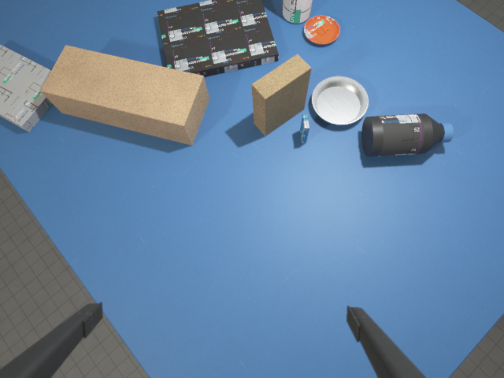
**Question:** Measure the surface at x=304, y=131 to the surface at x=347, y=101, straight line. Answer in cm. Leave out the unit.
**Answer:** 11.7

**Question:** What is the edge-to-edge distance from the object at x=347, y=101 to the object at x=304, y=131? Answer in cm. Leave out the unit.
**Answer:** 2.8

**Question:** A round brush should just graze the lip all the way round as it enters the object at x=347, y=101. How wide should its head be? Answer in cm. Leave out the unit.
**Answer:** 8.9

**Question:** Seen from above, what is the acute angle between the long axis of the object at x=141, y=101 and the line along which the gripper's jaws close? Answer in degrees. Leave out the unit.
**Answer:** 15

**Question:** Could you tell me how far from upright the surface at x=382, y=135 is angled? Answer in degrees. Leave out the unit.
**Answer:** 64

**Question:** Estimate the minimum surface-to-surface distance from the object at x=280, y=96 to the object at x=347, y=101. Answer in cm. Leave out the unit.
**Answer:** 1.2

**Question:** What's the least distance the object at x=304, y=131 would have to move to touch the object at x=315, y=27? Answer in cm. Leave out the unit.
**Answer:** 17.0

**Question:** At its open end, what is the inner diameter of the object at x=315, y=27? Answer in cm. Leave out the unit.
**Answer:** 6.1

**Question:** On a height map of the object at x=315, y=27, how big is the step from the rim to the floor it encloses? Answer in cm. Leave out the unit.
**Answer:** 0.8

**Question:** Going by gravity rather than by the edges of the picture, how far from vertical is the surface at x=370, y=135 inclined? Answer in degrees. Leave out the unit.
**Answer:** 2

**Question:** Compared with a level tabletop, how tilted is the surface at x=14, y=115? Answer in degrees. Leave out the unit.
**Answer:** 1

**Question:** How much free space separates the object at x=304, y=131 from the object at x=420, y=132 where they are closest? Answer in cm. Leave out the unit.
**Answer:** 9.1

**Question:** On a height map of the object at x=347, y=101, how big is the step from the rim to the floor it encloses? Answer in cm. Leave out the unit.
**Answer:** 1.5

